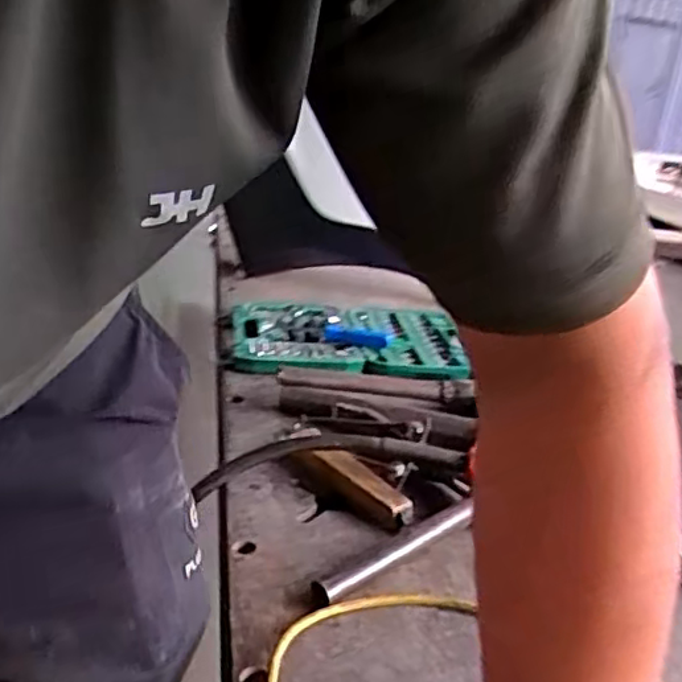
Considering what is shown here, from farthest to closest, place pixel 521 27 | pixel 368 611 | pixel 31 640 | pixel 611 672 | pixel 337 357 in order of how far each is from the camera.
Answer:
pixel 337 357
pixel 368 611
pixel 31 640
pixel 611 672
pixel 521 27

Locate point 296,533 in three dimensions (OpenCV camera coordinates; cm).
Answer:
(-4.6, 20.1, 78.4)

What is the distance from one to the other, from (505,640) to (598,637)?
0.042 m

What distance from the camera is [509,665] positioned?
331 millimetres

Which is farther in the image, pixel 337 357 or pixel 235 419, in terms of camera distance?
pixel 337 357

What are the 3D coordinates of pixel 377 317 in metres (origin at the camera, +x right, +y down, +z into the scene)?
(0.066, -0.042, 1.358)

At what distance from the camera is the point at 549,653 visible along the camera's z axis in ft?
1.040

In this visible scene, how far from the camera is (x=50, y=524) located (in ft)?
1.543

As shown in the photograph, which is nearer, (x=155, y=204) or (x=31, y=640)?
(x=155, y=204)

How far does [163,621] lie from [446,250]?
393 millimetres

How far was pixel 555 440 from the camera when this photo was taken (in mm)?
312

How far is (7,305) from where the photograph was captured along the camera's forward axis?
251 mm

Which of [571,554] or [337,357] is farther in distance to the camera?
[337,357]

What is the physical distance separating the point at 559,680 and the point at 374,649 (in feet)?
1.101

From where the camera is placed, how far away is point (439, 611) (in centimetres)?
67.7

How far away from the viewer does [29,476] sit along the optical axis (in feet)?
1.521

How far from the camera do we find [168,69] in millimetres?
222

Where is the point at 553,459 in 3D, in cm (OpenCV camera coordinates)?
(8.9, 4.9, 31.4)

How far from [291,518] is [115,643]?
0.305m

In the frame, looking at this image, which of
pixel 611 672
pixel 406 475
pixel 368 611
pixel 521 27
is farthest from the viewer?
pixel 406 475

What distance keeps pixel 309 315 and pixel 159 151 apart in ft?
3.537

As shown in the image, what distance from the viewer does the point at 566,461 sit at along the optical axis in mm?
311

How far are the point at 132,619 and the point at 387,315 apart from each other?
91.1cm
